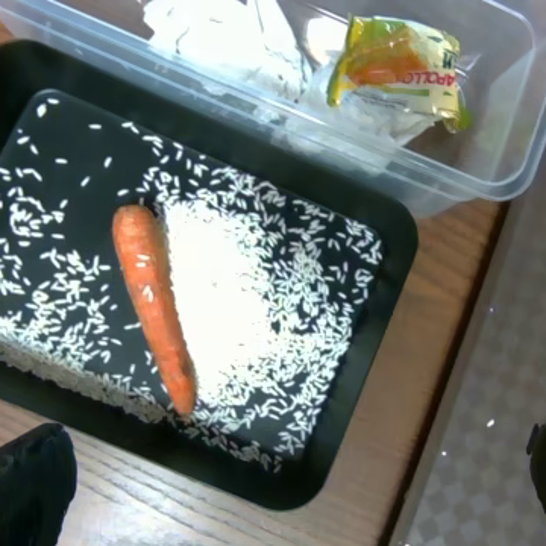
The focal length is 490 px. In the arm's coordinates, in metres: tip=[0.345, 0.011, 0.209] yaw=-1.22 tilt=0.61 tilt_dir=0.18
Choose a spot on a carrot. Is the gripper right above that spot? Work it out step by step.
Carrot: at (138, 240)
Spot straight below the gripper: (254, 376)
Error right in the image ≈ -0.070 m
Error up in the image ≈ 0.078 m
Image right, in the arm's axes = (cos(yaw), sin(yaw)) = (cos(-1.22), sin(-1.22)) = (0.344, -0.939)
Image up, in the arm's axes = (-sin(yaw), cos(yaw)) = (0.939, 0.344)
Move = error right × image right + error up × image up = -0.070 × (0.344, -0.939) + 0.078 × (0.939, 0.344) = (0.049, 0.093) m
Goal = tip + move = (0.345, 0.011) + (0.049, 0.093) = (0.394, 0.104) m
Distance to move = √(0.049² + 0.093²) = 0.105 m
Lined up (within 0.02 m)? 0.105 ≥ 0.02, so no
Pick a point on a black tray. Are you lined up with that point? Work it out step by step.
Black tray: at (25, 69)
Spot straight below the gripper: (254, 376)
Error right in the image ≈ -0.144 m
Error up in the image ≈ 0.182 m
Image right, in the arm's axes = (cos(yaw), sin(yaw)) = (cos(-1.22), sin(-1.22)) = (0.344, -0.939)
Image up, in the arm's axes = (-sin(yaw), cos(yaw)) = (0.939, 0.344)
Move = error right × image right + error up × image up = -0.144 × (0.344, -0.939) + 0.182 × (0.939, 0.344) = (0.121, 0.198) m
Goal = tip + move = (0.345, 0.011) + (0.121, 0.198) = (0.466, 0.209) m
Distance to move = √(0.121² + 0.198²) = 0.232 m
Lined up (within 0.02 m)? 0.232 ≥ 0.02, so no
